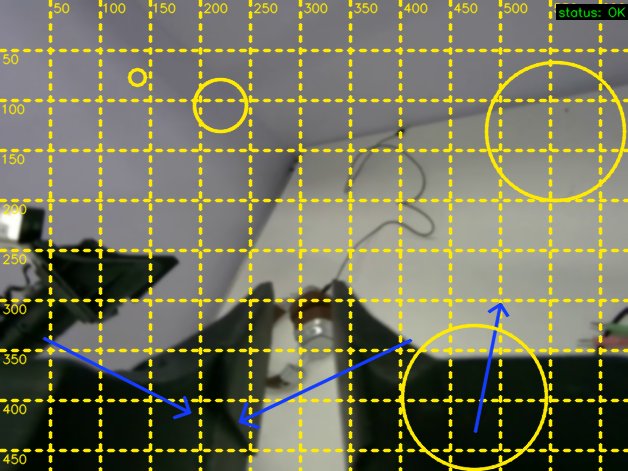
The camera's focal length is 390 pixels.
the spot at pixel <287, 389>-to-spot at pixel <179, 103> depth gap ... 9in
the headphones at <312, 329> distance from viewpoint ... 23in
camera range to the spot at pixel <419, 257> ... 24in
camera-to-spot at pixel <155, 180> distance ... 33in
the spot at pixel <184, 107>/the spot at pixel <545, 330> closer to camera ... the spot at pixel <545, 330>
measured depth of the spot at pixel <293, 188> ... 38in
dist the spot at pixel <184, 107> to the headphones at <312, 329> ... 24in
